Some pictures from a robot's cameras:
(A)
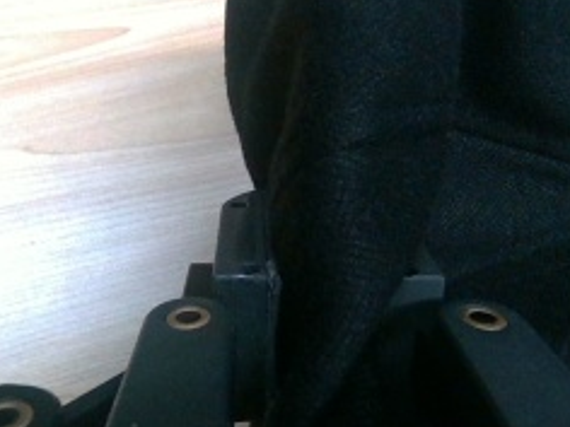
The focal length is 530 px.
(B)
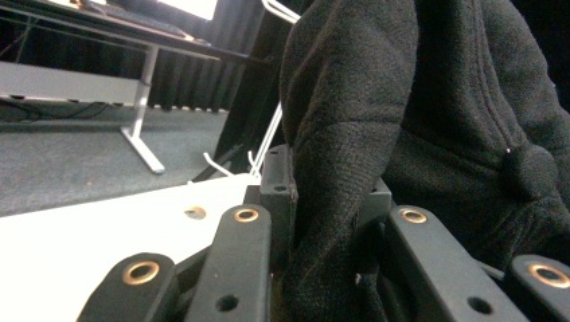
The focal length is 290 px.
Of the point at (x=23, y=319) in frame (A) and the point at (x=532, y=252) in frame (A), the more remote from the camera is the point at (x=23, y=319) in frame (A).
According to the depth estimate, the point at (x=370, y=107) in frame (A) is 8.0 cm from the camera.
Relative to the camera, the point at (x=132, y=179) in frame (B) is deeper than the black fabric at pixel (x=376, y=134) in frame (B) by 140.7 cm.
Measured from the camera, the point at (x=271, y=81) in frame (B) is 140.1 cm away.
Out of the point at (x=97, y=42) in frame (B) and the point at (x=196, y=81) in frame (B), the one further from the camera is the point at (x=196, y=81) in frame (B).
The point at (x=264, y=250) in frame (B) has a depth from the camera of 6.1 cm.
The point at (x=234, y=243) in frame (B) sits 6.3 cm from the camera.
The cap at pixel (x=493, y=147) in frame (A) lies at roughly 13.2 cm from the camera.
